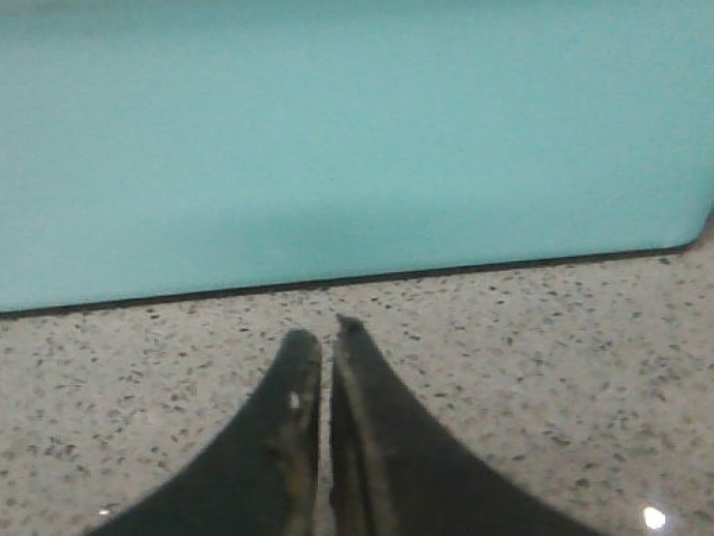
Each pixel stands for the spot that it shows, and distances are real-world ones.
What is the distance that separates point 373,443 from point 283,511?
0.67 inches

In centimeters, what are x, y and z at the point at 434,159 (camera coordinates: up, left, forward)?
(2.8, -2.0, 17.5)

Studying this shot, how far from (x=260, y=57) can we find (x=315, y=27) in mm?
14

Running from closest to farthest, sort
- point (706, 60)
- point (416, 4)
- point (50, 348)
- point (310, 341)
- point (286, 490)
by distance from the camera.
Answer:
point (286, 490), point (310, 341), point (416, 4), point (706, 60), point (50, 348)

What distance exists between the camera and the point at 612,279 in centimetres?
21.0

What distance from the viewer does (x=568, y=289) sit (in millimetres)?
206

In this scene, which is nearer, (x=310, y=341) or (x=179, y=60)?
(x=310, y=341)

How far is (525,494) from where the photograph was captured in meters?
0.068

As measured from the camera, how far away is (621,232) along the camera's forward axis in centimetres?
20.5

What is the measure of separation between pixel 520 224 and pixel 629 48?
2.17 inches

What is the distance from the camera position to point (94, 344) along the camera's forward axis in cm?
19.0

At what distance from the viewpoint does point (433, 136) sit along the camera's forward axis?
0.170 meters

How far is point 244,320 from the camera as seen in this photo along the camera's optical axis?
0.647 ft

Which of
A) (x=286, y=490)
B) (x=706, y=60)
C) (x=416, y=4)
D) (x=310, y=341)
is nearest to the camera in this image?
(x=286, y=490)

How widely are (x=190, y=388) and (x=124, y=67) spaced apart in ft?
0.268

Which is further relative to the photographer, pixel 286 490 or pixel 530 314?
pixel 530 314

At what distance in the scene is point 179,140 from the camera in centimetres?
16.0

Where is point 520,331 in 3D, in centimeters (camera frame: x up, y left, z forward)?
(-1.7, -4.5, 19.3)

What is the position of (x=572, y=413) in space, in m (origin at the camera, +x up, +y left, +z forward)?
(-0.035, -0.052, 0.172)

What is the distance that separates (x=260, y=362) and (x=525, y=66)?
100 millimetres

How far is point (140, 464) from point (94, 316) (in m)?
0.055

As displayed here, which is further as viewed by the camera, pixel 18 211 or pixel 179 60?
pixel 18 211

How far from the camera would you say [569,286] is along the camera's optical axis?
0.679ft
